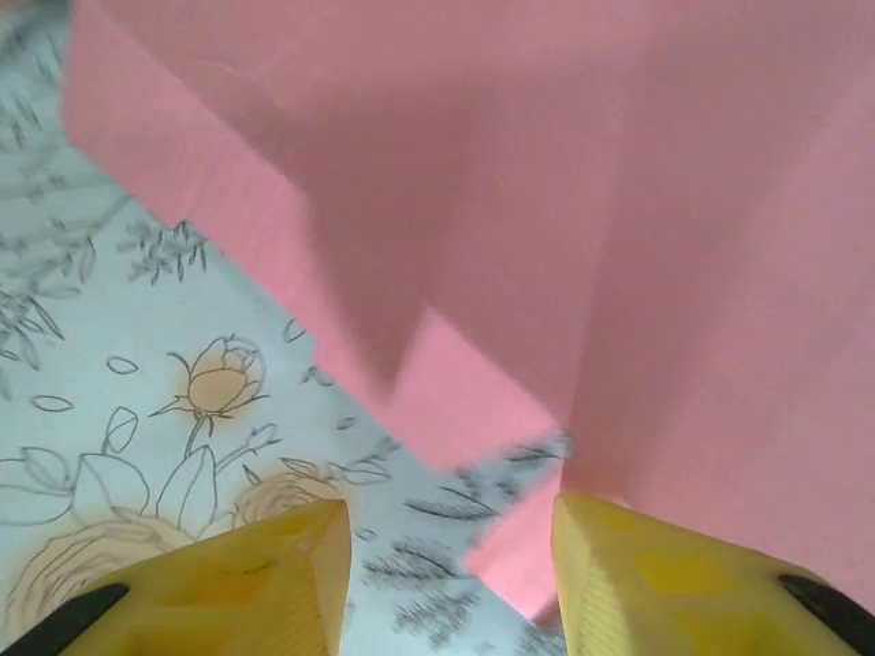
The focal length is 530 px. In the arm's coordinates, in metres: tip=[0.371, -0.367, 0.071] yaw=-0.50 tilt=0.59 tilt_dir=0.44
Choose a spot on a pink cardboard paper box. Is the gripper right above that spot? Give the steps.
Pink cardboard paper box: at (579, 215)
Spot straight below the gripper: (382, 462)
Gap right in the picture ≈ 0.044 m
Gap up in the picture ≈ 0.063 m
Picture right, in the arm's axes = (cos(yaw), sin(yaw)) = (cos(-0.50), sin(-0.50)) = (0.878, -0.479)
Picture up, in the arm's axes = (-sin(yaw), cos(yaw)) = (0.479, 0.878)
Move = gap right × picture right + gap up × picture up = 0.044 × (0.878, -0.479) + 0.063 × (0.479, 0.878) = (0.069, 0.034) m
Goal = tip + move = (0.371, -0.367) + (0.069, 0.034) = (0.440, -0.333) m
Distance to move = √(0.069² + 0.034²) = 0.077 m
Lined up (within 0.02 m)? 0.077 ≥ 0.02, so no
